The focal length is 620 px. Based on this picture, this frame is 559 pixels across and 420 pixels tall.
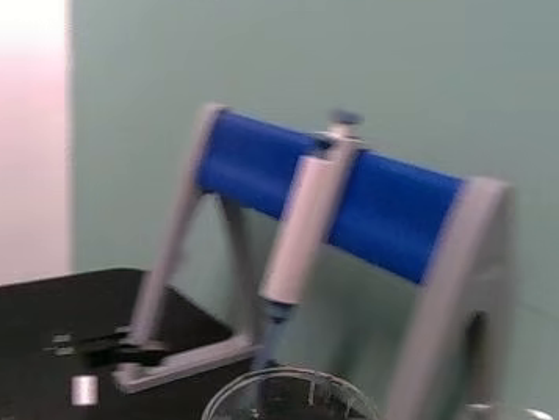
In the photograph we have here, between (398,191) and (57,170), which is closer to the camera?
(398,191)

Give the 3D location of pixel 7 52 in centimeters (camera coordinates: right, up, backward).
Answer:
(-42.6, 24.5, -96.2)

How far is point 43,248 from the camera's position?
3.579 feet

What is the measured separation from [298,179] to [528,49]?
179 millimetres

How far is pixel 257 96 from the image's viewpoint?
65.0 centimetres

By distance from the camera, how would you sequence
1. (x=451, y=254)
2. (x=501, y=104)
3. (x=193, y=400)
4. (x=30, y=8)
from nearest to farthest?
(x=451, y=254)
(x=501, y=104)
(x=193, y=400)
(x=30, y=8)

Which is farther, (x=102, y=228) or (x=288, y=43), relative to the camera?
(x=102, y=228)

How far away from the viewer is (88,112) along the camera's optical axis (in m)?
0.987

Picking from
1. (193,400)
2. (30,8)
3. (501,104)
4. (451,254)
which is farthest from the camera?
(30,8)

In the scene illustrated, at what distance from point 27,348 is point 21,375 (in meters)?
0.298

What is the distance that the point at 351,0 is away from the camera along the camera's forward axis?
1.768 feet

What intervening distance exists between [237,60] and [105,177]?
390mm

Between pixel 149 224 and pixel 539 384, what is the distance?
0.578m

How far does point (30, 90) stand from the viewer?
0.999m

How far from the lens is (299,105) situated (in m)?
0.602

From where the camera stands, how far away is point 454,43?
46.5 cm

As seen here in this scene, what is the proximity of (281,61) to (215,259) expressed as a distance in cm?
25.6

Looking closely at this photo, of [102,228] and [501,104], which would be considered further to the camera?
[102,228]

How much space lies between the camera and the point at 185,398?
576 millimetres

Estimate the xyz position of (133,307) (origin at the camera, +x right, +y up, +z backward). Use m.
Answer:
(-0.178, -0.120, -0.745)

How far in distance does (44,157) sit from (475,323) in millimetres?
851

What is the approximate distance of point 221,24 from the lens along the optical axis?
68.7 cm

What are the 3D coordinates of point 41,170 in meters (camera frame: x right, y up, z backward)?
(-0.408, 0.068, -1.048)
